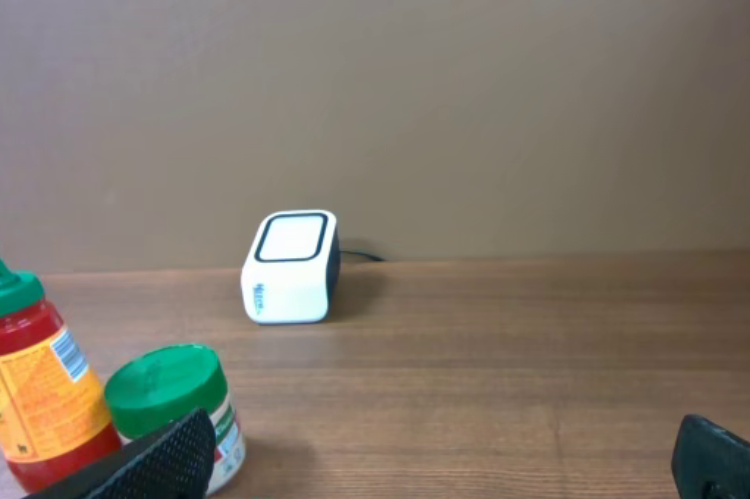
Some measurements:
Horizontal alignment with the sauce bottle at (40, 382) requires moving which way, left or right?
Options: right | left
left
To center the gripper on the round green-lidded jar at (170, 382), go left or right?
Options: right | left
left
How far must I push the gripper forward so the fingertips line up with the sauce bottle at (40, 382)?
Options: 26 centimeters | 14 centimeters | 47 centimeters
14 centimeters
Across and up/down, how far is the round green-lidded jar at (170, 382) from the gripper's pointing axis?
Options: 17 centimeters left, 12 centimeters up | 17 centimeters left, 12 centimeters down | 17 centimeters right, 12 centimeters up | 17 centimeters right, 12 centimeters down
17 centimeters left, 12 centimeters down
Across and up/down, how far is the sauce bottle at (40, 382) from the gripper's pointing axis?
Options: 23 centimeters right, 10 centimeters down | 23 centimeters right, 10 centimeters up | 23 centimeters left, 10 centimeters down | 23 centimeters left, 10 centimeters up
23 centimeters left, 10 centimeters down
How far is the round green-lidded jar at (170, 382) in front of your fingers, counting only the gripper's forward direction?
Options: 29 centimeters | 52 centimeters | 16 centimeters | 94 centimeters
16 centimeters
